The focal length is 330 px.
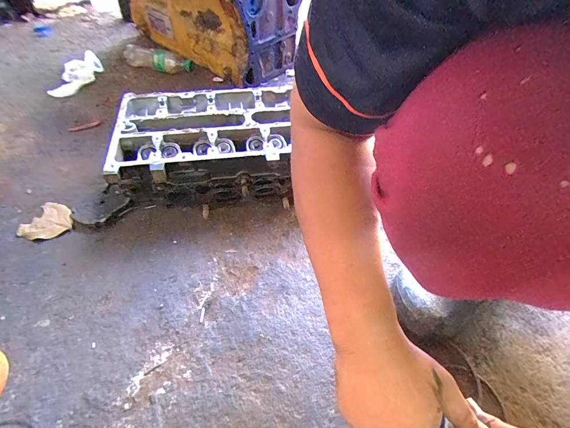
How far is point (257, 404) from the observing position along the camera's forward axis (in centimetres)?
39.7

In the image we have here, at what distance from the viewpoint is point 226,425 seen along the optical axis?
38.1 cm

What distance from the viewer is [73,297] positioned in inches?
18.88

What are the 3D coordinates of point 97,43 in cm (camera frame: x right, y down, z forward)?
(-58.7, -53.2, 104.0)

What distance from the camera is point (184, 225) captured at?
0.568 meters

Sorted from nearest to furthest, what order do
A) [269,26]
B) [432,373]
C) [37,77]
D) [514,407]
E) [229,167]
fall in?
[432,373], [514,407], [229,167], [269,26], [37,77]

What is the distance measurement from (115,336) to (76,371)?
0.056 m

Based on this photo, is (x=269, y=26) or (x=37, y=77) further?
(x=37, y=77)

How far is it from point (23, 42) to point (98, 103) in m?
0.519

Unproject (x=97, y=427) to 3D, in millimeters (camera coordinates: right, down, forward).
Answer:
(-214, 245, 381)

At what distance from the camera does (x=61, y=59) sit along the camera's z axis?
959 millimetres

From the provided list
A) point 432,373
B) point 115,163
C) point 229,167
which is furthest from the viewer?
point 229,167

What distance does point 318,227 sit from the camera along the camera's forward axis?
1.031ft

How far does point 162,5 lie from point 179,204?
0.668 meters

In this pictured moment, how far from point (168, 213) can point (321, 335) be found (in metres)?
0.329

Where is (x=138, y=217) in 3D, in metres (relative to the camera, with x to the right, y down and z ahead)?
(-0.254, 0.006, 0.578)

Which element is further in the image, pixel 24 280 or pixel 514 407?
pixel 24 280

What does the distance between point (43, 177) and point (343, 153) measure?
2.047 ft

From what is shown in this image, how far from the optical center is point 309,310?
475 mm

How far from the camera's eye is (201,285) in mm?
499

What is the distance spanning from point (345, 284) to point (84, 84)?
3.027ft

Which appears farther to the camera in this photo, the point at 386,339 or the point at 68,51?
the point at 68,51

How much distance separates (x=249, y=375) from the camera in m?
0.418
